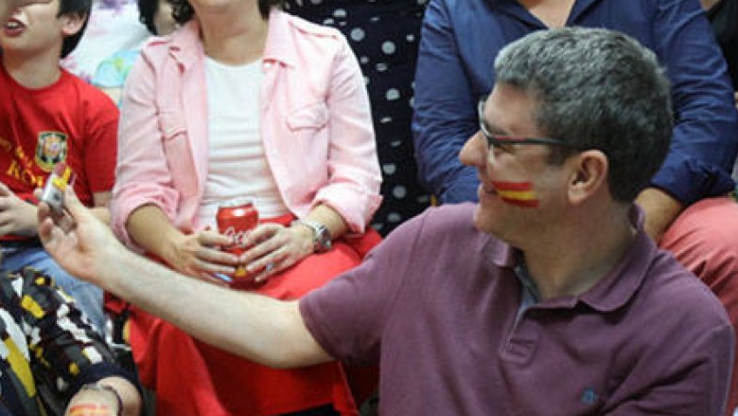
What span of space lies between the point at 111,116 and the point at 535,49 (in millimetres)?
1511

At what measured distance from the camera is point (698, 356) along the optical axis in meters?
1.77

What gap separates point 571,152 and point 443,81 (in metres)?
0.93

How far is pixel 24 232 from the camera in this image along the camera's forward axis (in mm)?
2930

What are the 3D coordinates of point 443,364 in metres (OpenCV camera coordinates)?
(0.11, 0.22, 1.90)

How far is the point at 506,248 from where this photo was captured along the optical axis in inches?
74.8

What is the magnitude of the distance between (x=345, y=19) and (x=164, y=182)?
64 cm

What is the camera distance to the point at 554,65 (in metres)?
1.84

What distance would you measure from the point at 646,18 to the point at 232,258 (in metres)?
0.97

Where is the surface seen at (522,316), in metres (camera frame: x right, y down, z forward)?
(0.21, 0.15, 1.86)

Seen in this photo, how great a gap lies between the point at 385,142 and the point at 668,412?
1.49 meters

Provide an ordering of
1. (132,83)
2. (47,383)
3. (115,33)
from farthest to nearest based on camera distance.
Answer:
(115,33)
(132,83)
(47,383)

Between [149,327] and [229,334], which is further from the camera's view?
[149,327]

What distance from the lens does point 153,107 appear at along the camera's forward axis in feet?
9.33

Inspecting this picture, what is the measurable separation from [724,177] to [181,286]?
3.82ft

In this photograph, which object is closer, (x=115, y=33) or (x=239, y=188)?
(x=239, y=188)

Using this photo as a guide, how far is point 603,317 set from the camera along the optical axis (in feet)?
5.98

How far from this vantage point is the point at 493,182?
6.20 feet

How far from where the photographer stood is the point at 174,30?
3.05 metres

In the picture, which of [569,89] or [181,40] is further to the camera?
[181,40]

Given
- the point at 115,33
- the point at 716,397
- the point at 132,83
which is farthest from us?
the point at 115,33

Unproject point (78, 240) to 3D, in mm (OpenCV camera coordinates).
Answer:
(-442, 49, 2029)

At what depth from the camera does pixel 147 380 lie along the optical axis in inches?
103
